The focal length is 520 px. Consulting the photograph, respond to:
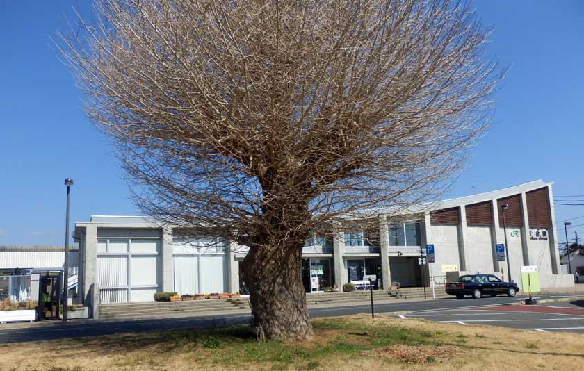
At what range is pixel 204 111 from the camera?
9.43m

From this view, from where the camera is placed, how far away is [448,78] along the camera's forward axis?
1025 centimetres

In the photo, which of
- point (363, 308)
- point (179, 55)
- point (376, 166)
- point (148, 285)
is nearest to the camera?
point (179, 55)

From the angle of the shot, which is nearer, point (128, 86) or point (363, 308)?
point (128, 86)

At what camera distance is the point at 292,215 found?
9.95m

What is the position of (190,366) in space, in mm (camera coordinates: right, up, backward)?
(-1664, -2980, -8609)

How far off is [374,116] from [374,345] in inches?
171

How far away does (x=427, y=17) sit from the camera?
9.81 meters

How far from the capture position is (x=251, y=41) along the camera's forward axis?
9305 mm

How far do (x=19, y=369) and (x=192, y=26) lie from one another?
21.5 feet

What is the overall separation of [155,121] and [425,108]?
5.13 m

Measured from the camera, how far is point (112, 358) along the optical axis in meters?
9.62

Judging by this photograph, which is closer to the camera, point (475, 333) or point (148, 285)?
point (475, 333)

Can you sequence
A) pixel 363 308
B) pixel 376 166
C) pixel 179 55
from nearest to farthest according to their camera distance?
pixel 179 55 → pixel 376 166 → pixel 363 308

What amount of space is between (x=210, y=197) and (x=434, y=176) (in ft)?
15.0

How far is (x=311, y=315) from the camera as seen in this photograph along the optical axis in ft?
69.0

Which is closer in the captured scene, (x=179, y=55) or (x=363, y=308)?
(x=179, y=55)

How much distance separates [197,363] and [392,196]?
4.80 meters

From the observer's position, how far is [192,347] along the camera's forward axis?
10453 millimetres

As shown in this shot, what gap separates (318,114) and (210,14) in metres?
2.56

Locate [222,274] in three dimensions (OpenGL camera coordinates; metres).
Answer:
(-4.37, -5.64, -33.03)

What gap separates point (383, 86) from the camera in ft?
31.3

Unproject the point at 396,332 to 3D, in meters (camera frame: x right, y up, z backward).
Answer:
(2.37, -3.33, -11.84)
